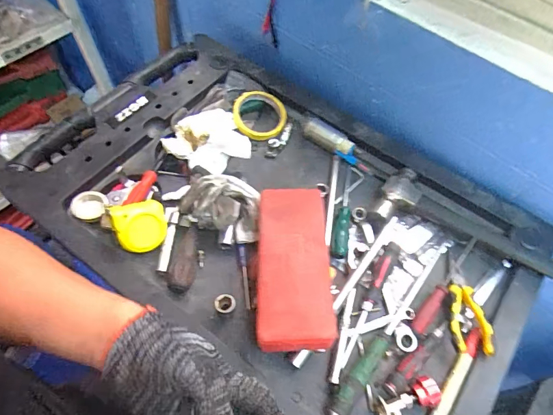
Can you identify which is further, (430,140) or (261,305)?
(430,140)

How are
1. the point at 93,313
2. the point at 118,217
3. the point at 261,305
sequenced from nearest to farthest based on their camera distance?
the point at 93,313, the point at 261,305, the point at 118,217

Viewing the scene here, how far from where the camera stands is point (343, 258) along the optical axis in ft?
1.889

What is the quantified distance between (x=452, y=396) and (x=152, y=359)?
365mm

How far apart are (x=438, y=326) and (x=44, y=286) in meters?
0.467

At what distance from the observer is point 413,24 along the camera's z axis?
55.8 centimetres

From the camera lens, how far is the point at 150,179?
0.618 metres

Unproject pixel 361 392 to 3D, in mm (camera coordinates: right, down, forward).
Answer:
(102, 221, 462)

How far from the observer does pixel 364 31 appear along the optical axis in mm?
641

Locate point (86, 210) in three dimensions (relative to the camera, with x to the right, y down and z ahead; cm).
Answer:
(-28.5, 0.5, 59.8)

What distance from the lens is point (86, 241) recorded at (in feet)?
1.877

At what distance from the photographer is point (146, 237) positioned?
1.768 ft

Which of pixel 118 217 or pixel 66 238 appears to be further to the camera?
pixel 66 238

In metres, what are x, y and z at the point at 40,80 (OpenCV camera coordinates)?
(-0.723, -0.390, 1.224)

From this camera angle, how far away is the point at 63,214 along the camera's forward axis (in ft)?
1.929

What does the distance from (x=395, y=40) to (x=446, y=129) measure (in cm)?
16.1

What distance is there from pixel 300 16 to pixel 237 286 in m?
0.499

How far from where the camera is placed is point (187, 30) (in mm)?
1024

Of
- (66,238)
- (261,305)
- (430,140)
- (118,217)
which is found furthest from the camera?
(430,140)

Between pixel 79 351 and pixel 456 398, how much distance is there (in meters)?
0.419

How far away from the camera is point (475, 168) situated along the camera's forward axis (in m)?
0.612

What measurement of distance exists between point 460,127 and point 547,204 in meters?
0.172
